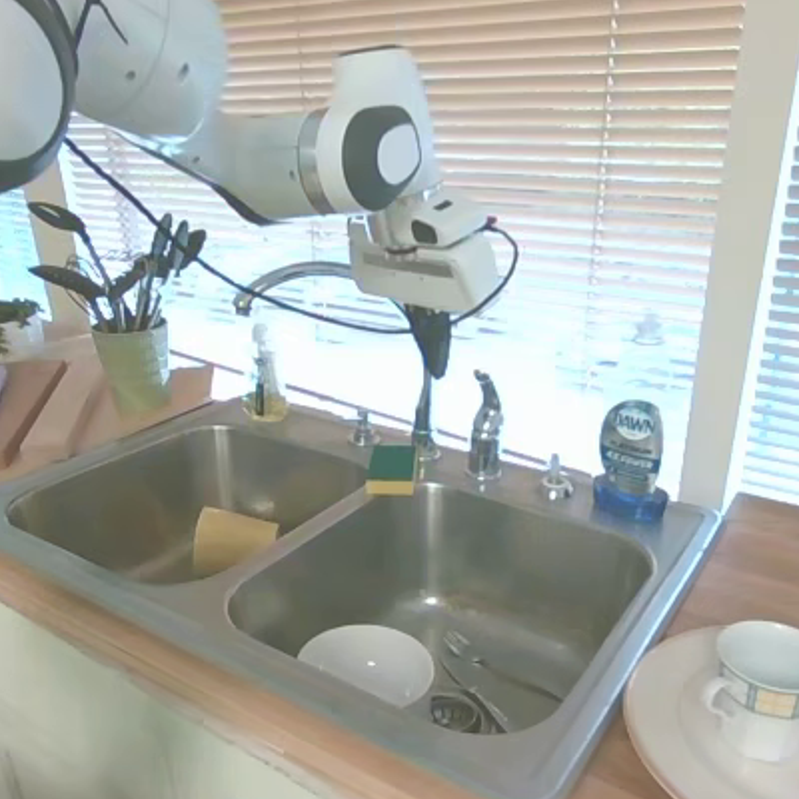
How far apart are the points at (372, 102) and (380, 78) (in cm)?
3.1
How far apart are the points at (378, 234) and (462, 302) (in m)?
0.110
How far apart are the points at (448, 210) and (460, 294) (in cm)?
8.2
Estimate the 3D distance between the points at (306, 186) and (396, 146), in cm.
8.6
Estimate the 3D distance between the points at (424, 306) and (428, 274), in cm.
5.1
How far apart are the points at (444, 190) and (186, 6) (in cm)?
36.2
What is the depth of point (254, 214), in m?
0.747
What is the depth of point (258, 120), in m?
0.716
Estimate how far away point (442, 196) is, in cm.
78.4
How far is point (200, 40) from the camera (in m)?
0.485
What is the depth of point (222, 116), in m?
0.678
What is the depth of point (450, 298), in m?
0.805
